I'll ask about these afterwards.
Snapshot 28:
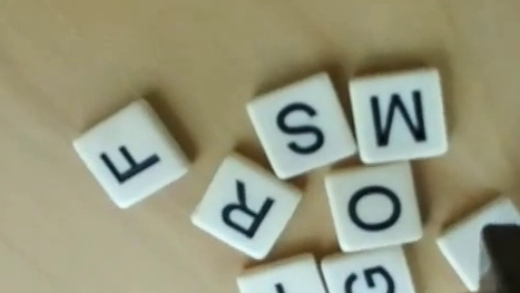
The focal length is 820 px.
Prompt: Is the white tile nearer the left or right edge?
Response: left

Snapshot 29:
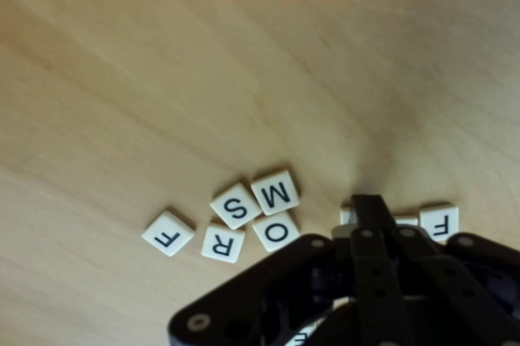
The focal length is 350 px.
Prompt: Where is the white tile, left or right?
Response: left

